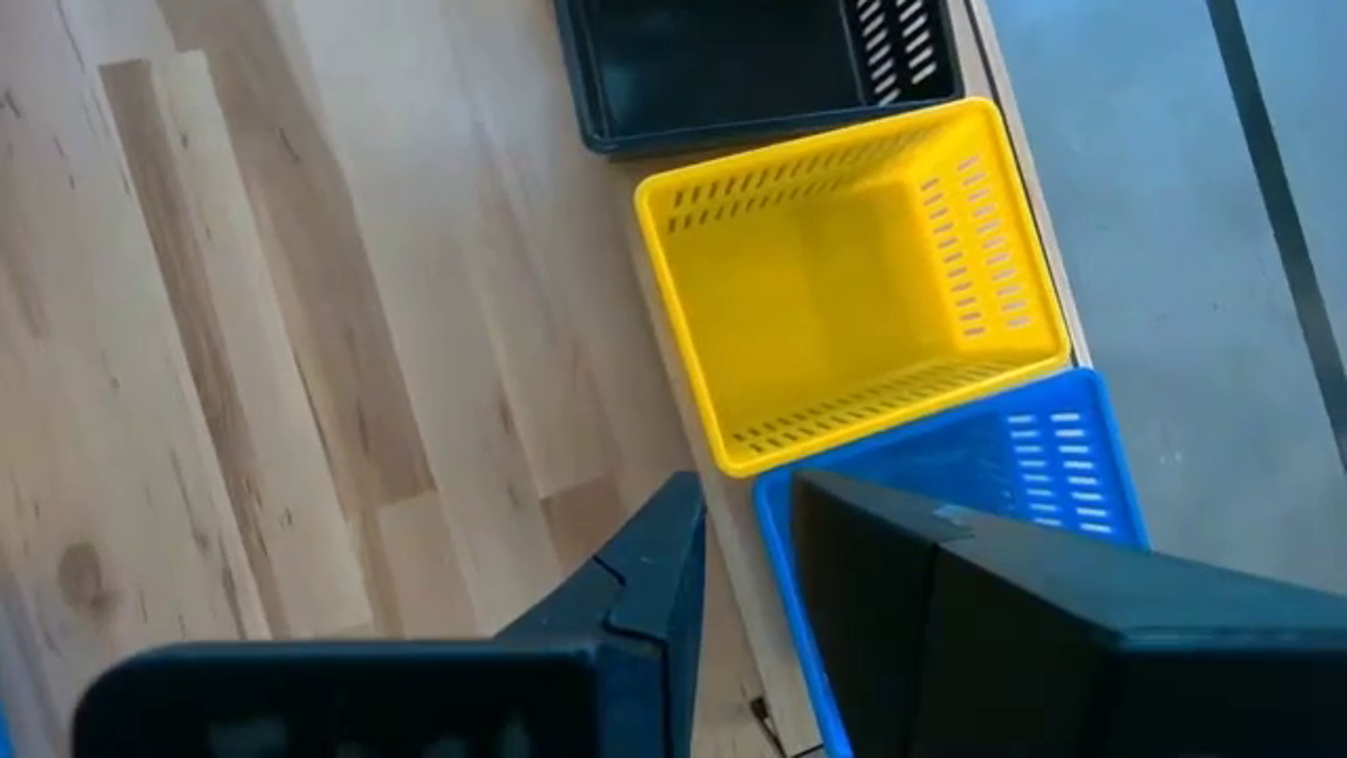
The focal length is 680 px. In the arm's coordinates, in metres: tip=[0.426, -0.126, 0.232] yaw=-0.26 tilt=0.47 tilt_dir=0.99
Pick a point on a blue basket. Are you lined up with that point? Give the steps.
Blue basket: at (1017, 455)
Going straight down, the gripper lands at: (631, 460)
Error right in the image ≈ 0.186 m
Error up in the image ≈ 0.003 m
Image right, in the arm's axes = (cos(yaw), sin(yaw)) = (cos(-0.26), sin(-0.26)) = (0.966, -0.257)
Image up, in the arm's axes = (-sin(yaw), cos(yaw)) = (0.257, 0.966)
Move = error right · image right + error up · image up = 0.186 · (0.966, -0.257) + 0.003 · (0.257, 0.966) = (0.180, -0.045) m
Goal = tip + move = (0.426, -0.126) + (0.180, -0.045) = (0.606, -0.171) m
Distance to move = √(0.180² + (-0.045)²) = 0.186 m
Lined up (within 0.02 m)? 0.186 ≥ 0.02, so no
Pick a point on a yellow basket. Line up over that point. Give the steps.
Yellow basket: at (853, 274)
Going straight down, the gripper lands at: (631, 460)
Error right in the image ≈ 0.104 m
Error up in the image ≈ 0.091 m
Image right, in the arm's axes = (cos(yaw), sin(yaw)) = (cos(-0.26), sin(-0.26)) = (0.966, -0.257)
Image up, in the arm's axes = (-sin(yaw), cos(yaw)) = (0.257, 0.966)
Move = error right · image right + error up · image up = 0.104 · (0.966, -0.257) + 0.091 · (0.257, 0.966) = (0.124, 0.061) m
Goal = tip + move = (0.426, -0.126) + (0.124, 0.061) = (0.550, -0.065) m
Distance to move = √(0.124² + 0.061²) = 0.138 m
Lined up before moving (within 0.02 m)? 0.138 ≥ 0.02, so no
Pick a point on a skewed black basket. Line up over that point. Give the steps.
Skewed black basket: at (704, 74)
Going straight down, the gripper lands at: (631, 460)
Error right in the image ≈ 0.034 m
Error up in the image ≈ 0.202 m
Image right, in the arm's axes = (cos(yaw), sin(yaw)) = (cos(-0.26), sin(-0.26)) = (0.966, -0.257)
Image up, in the arm's axes = (-sin(yaw), cos(yaw)) = (0.257, 0.966)
Move = error right · image right + error up · image up = 0.034 · (0.966, -0.257) + 0.202 · (0.257, 0.966) = (0.085, 0.186) m
Goal = tip + move = (0.426, -0.126) + (0.085, 0.186) = (0.511, 0.060) m
Distance to move = √(0.085² + 0.186²) = 0.205 m
Lined up before moving (within 0.02 m)? 0.205 ≥ 0.02, so no
